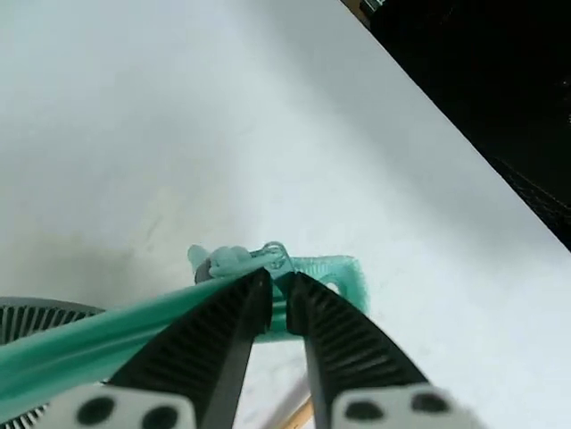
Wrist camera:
From the viewpoint of this photo, the spot at x=352, y=22 is 40.1 cm away.
The segment joining the spot at x=352, y=22 and the spot at x=193, y=381 has a length of 39.6 cm.
The range from the camera to the spot at x=193, y=381 is 8.4 cm.
